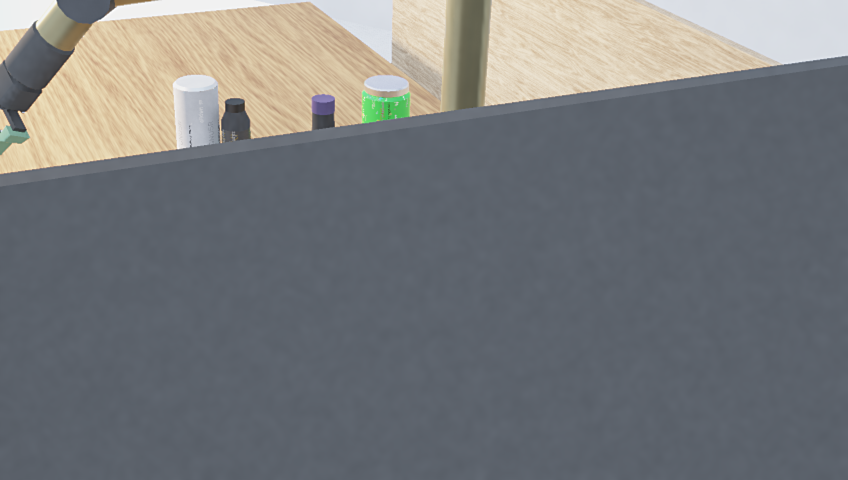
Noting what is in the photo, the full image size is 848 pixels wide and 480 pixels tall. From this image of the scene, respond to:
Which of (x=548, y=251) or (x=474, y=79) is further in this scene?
(x=474, y=79)

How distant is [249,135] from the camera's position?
179.9 centimetres

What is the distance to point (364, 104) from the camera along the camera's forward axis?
2.036 metres

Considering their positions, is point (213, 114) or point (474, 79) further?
point (213, 114)

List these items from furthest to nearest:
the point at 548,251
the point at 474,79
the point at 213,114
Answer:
the point at 213,114
the point at 474,79
the point at 548,251

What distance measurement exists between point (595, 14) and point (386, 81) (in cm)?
46.1

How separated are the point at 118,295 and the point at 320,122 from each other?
2.421 feet

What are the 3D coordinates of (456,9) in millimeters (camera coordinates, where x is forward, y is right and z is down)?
(1141, 31, -222)

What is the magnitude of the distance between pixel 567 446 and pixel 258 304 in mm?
353

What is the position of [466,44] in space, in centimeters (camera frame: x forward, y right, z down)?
(115.3, 4.1, -19.0)

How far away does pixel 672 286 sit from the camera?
103.7 cm

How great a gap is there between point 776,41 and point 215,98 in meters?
3.630

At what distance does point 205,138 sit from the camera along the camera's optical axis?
5.890 feet

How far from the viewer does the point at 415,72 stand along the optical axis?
3032 mm

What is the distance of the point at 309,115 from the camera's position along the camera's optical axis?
2.283 meters

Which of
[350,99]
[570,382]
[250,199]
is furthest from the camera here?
[350,99]

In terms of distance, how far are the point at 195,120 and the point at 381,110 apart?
364 millimetres

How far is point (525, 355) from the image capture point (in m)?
0.997

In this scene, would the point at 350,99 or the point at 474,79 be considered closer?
the point at 474,79

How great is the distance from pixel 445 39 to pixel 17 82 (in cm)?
44.8

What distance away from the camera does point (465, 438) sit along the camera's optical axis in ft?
3.309

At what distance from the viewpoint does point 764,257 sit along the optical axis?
1.072 m

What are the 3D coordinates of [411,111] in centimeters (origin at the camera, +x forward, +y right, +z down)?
(232.0, -2.4, -25.1)
